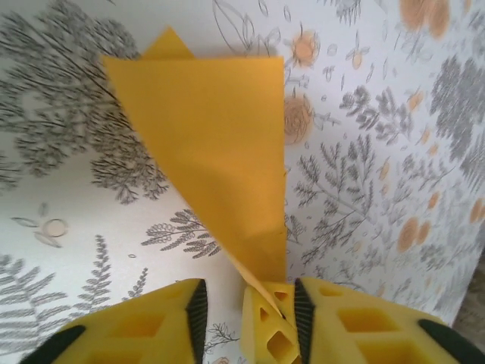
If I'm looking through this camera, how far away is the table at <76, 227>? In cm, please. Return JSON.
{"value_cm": 11.5}

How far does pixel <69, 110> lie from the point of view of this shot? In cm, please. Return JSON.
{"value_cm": 10.3}

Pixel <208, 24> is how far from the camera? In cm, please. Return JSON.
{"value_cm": 12.5}

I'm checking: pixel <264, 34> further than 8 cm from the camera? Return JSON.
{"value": true}

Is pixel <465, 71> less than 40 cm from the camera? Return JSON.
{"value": true}

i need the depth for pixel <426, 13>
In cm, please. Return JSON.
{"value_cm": 22.2}

